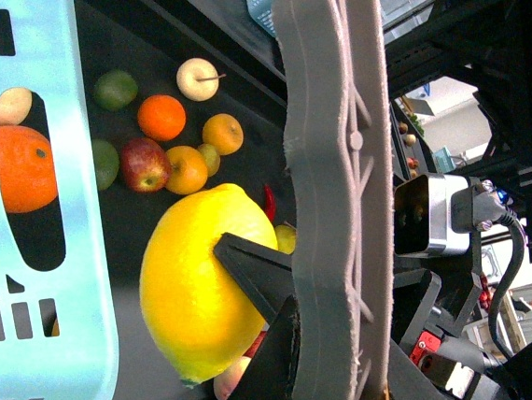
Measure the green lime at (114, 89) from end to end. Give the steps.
Actual size ≈ 6.7 cm
Opposite edges: (99, 105), (130, 74)
Size in the image = sqrt((130 - 99)^2 + (105 - 74)^2) = 44 px
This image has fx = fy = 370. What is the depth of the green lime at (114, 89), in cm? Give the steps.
Distance from the camera = focal length * actual size / size in the image = 370 * 6.7 / 44 = 56.3 cm
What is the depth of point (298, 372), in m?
0.07
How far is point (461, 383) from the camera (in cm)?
17.6
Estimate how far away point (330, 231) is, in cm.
6.2
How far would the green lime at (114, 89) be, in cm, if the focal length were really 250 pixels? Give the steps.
Distance from the camera = focal length * actual size / size in the image = 250 * 6.7 / 44 = 38.1 cm
